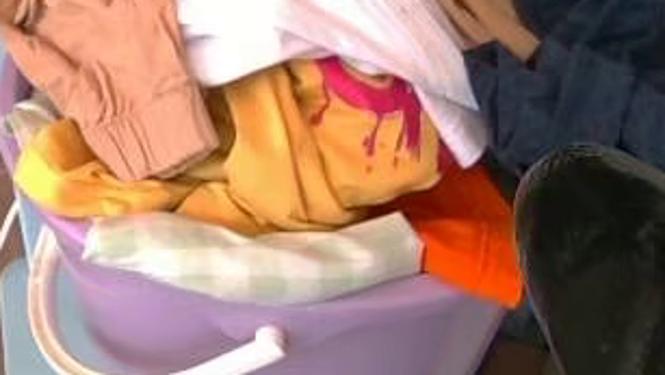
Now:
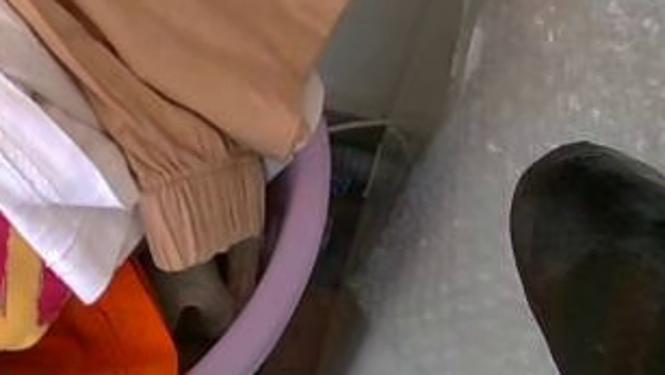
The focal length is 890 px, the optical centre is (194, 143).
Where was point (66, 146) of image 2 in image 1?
[459, 60]
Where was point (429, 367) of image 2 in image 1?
out of view
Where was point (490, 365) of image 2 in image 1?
out of view
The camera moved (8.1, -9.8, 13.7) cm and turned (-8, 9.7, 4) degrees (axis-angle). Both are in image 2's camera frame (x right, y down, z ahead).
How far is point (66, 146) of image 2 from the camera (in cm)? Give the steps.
Same point in image 1: (459, 60)
Lens distortion: small
Without the rotation = (459, 60) rotated by (8, -9.7, -4) degrees = (295, -76)
Parallax in x = 295 - 66 = 229 px
Pixels from centre = 295 - 194 = 101 px
Depth = (focal length * move right - pixels from centre * move ahead) / parallax = (890 * 8.1 - 101 * 13.7) / 229 = (7209 - 1383.7) / 229 = 5825.3 / 229 = 25.4 cm
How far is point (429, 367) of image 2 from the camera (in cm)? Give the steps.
Same point in image 1: out of view, so can't triangulate
Depth ~ 44.2 cm
